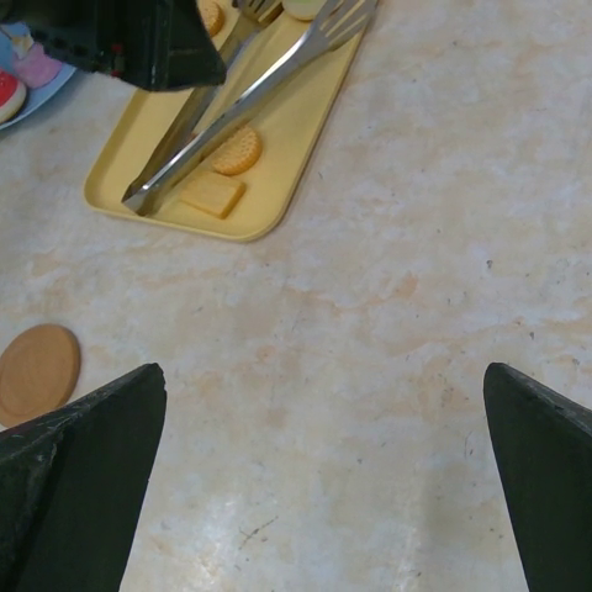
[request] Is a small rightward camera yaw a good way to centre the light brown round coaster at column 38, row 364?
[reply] no
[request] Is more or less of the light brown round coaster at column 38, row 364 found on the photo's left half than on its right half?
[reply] more
